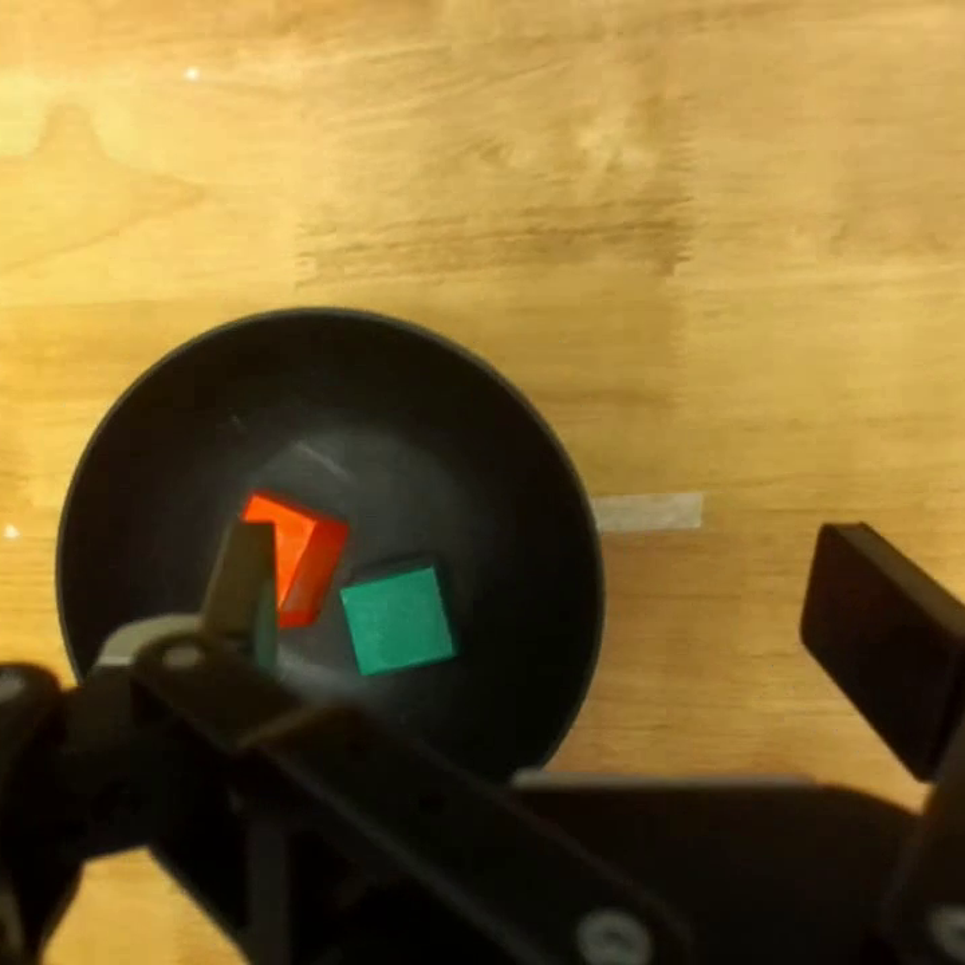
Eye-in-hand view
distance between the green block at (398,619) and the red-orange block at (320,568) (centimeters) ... 3
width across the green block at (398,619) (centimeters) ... 3
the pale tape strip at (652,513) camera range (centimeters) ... 34
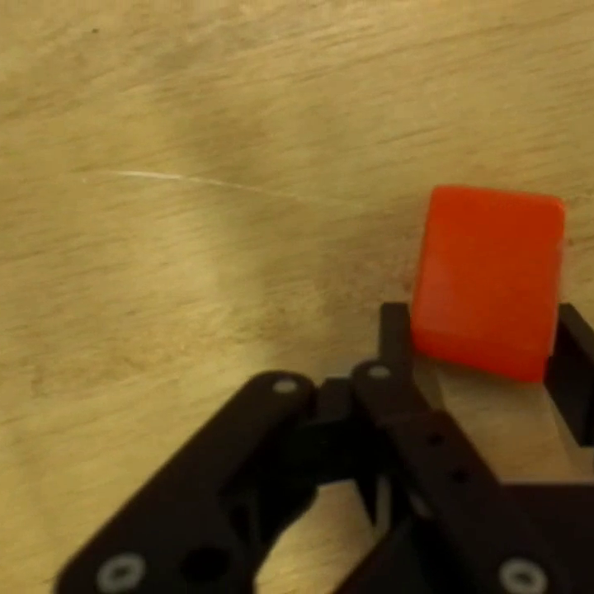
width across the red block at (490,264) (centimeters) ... 3
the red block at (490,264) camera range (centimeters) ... 14
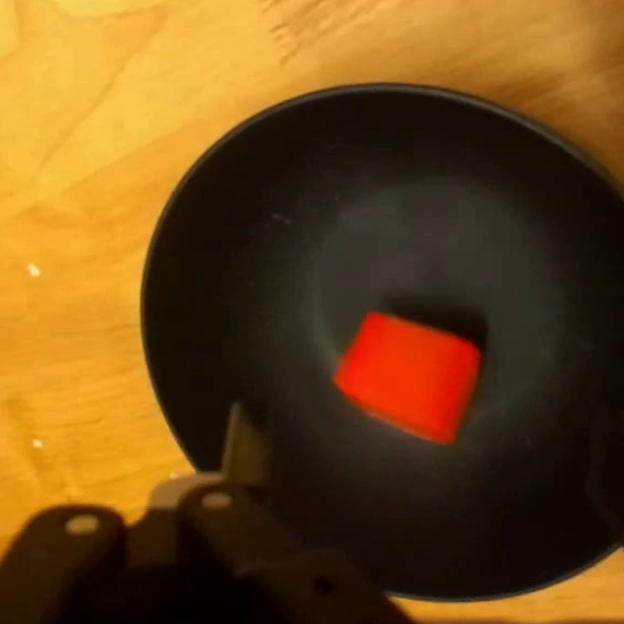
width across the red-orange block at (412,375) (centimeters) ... 4
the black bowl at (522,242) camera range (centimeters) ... 27
